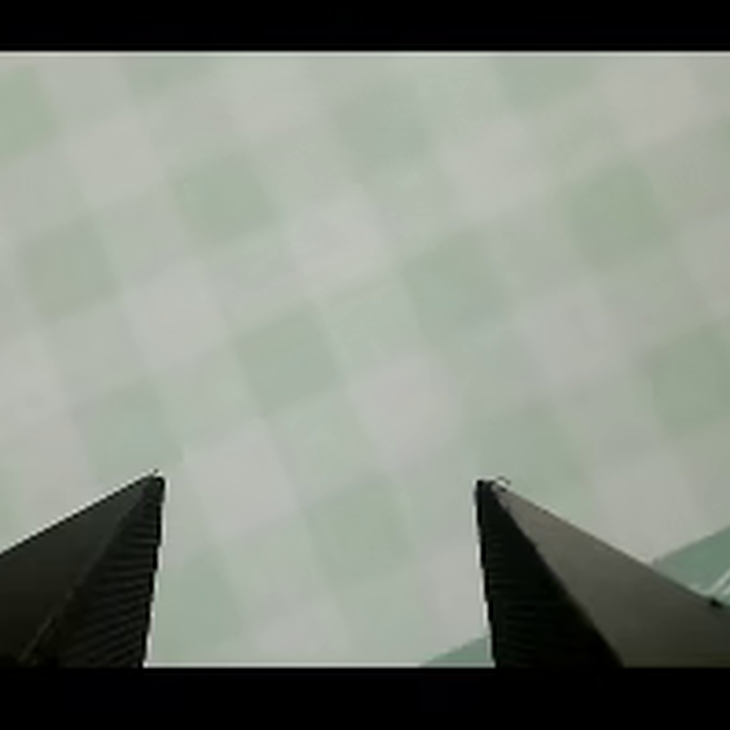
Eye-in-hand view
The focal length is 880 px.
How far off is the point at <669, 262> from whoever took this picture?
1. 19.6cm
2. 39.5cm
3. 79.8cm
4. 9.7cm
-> 2
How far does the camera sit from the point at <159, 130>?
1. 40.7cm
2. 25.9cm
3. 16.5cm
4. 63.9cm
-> 1
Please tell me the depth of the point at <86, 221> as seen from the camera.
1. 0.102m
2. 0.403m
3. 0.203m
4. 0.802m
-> 2
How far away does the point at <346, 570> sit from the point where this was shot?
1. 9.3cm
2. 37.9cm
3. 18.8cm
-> 2
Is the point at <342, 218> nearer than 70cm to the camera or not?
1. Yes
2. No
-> 1
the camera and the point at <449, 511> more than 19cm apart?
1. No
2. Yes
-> 2
